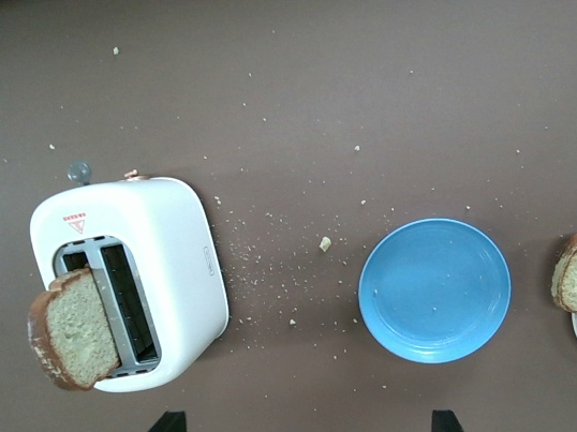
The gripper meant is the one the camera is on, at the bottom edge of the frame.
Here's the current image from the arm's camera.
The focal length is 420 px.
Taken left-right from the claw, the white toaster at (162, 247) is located 6.7 inches to the left.
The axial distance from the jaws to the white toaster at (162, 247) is 10.5 inches.
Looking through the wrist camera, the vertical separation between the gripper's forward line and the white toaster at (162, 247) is 2.1 inches up.
